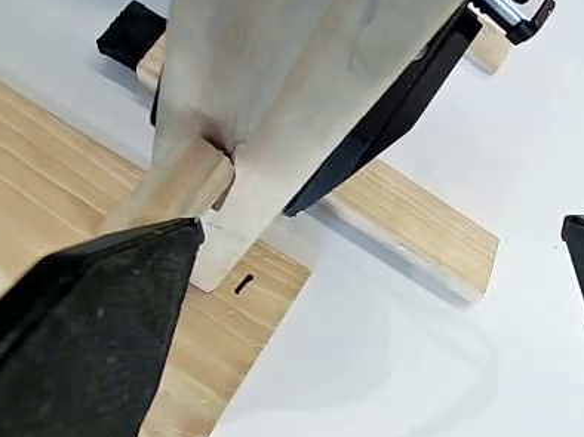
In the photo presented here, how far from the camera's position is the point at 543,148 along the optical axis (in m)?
0.250

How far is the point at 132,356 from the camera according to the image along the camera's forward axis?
8.3 centimetres

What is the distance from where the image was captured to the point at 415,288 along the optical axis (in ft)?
0.731

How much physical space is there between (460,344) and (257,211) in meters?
0.132

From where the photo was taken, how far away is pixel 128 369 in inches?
3.24

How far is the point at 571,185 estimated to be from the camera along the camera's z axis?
24.5 centimetres

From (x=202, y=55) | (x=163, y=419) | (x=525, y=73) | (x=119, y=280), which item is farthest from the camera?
(x=525, y=73)

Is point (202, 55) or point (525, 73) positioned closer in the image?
point (202, 55)

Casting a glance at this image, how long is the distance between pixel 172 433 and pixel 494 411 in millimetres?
145

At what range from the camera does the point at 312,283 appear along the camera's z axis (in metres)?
0.220

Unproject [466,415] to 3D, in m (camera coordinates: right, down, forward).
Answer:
(0.083, 0.095, 0.208)

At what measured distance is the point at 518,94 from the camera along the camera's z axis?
25.9 centimetres

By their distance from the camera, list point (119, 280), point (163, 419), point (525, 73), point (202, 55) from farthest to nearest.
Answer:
point (525, 73), point (163, 419), point (202, 55), point (119, 280)

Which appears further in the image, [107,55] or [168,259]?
[107,55]

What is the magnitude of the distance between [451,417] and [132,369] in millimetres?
175

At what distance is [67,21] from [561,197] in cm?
28.1

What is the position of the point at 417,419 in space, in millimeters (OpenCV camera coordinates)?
(58, 94, 207)

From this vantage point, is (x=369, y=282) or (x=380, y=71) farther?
(x=369, y=282)

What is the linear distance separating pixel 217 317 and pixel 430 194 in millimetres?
114

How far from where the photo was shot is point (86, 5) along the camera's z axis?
250mm

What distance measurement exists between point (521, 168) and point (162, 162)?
20.8 cm

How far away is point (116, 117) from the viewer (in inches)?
9.21

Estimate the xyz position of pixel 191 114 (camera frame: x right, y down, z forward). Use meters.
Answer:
(-0.027, -0.029, 0.131)
